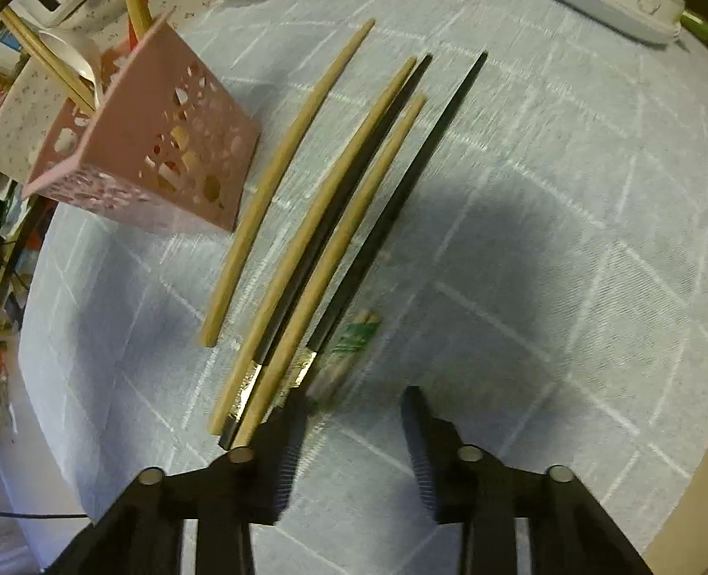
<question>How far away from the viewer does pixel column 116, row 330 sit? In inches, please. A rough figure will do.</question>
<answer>7</answer>
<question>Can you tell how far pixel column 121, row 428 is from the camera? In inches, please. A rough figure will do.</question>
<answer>6</answer>
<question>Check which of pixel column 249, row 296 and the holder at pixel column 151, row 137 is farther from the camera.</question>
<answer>pixel column 249, row 296</answer>
